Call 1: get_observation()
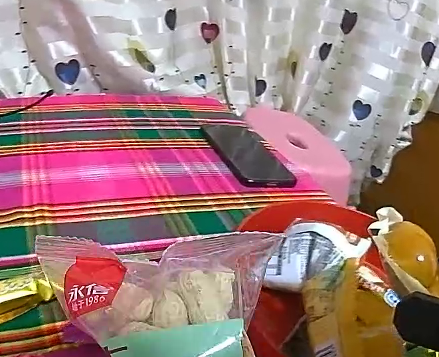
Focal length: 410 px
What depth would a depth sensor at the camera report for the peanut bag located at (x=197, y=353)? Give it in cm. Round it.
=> 9 centimeters
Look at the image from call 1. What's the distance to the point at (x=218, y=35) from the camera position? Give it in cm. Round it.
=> 82 centimeters
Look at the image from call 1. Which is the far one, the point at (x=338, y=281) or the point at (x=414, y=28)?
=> the point at (x=414, y=28)
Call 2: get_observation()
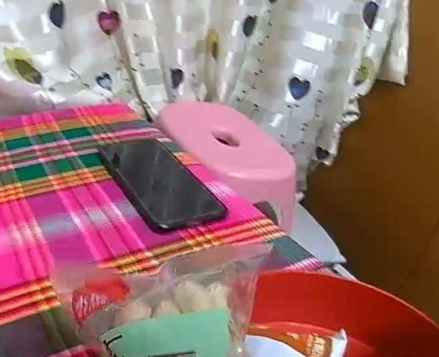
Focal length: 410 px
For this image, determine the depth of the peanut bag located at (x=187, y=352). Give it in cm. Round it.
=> 10 centimeters
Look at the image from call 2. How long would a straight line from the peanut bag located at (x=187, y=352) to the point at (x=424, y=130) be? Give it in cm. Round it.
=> 90 centimeters
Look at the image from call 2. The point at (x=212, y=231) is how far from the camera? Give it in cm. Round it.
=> 36 centimeters
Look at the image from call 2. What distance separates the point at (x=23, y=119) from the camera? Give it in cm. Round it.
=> 51 centimeters
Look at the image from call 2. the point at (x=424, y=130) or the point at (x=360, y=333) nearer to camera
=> the point at (x=360, y=333)
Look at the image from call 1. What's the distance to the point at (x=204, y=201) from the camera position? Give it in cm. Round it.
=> 42 centimeters
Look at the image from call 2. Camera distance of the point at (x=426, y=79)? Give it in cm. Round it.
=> 82 centimeters
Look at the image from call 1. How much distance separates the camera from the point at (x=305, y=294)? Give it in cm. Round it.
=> 21 centimeters
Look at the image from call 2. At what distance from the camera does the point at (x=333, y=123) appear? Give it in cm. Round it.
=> 92 centimeters
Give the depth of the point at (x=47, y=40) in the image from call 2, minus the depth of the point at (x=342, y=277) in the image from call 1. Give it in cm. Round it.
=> 34 centimeters
